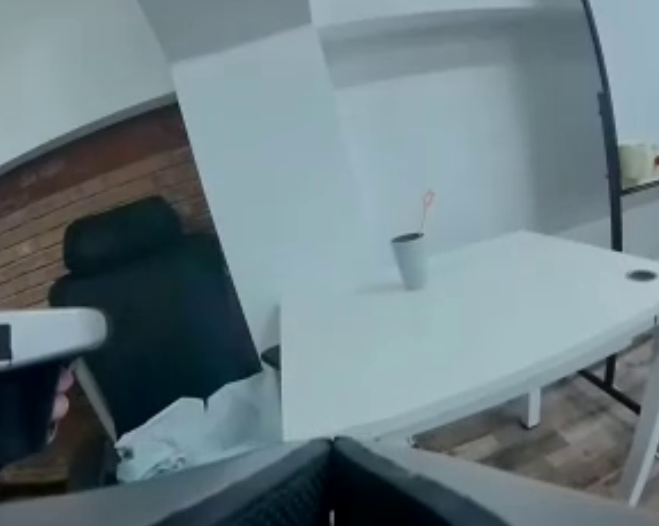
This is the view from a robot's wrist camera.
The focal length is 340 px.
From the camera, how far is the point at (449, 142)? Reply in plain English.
In this image, the depth of the point at (449, 142) is roughly 1124 mm.
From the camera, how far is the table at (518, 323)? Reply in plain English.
In this image, the depth of the table at (518, 323) is roughly 526 mm.
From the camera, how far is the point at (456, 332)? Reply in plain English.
In this image, the depth of the point at (456, 332) is roughly 556 mm.
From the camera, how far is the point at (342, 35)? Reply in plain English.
In this image, the depth of the point at (342, 35) is roughly 953 mm.
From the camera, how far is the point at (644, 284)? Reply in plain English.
In this image, the depth of the point at (644, 284) is roughly 508 mm.
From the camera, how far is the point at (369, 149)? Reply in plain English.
In this image, the depth of the point at (369, 149) is roughly 1100 mm.
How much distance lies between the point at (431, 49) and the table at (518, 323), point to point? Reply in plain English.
Straight-line distance, the point at (431, 49) to the table at (518, 323): 976 mm.
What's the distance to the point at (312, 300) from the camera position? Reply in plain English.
The camera sees the point at (312, 300) at a depth of 886 mm.
